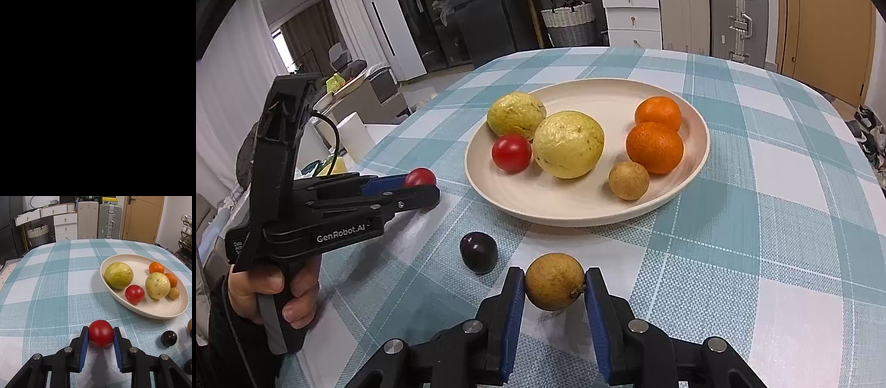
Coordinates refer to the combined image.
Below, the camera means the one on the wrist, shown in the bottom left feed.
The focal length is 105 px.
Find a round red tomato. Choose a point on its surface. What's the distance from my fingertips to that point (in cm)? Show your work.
Where the fingertips would meet: at (100, 329), depth ≈ 13.1 cm
Round red tomato: at (101, 333), depth ≈ 10.8 cm
Forward = object depth - fingertip depth = 10.8 - 13.1 = -2.3 cm
Right of the fingertips ≈ 0.1 cm
Down from the fingertips ≈ -0.2 cm
Distance = sqrt(forward^2 + right^2 + down^2) = sqrt((-2.3)^2 + 0.1^2 + (-0.2)^2) = 2.3 cm
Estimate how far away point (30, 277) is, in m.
0.245
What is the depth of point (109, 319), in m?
0.182
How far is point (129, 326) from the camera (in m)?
0.175
